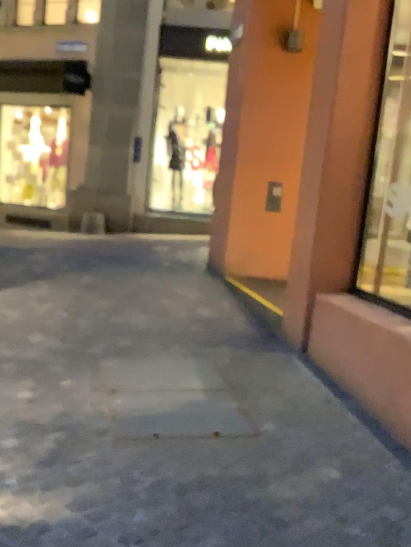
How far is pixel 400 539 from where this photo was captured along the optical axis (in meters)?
2.72

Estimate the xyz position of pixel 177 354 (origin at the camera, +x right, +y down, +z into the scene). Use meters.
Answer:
(-0.18, 0.53, 4.90)

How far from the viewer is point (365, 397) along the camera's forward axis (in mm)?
4067

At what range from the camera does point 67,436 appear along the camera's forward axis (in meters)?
3.55

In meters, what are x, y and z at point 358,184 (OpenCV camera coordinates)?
(0.99, -0.58, 5.05)

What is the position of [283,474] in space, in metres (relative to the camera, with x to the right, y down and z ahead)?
(0.33, 0.86, 3.22)

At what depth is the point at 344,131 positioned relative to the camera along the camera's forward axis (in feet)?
16.4

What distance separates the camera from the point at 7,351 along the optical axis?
489cm

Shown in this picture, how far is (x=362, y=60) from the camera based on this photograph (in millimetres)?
4943

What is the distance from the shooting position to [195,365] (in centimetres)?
472

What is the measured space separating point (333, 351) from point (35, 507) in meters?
2.30

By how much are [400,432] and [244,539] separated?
1240 millimetres

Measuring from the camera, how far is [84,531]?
2647 millimetres

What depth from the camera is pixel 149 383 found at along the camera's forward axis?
4.37 meters
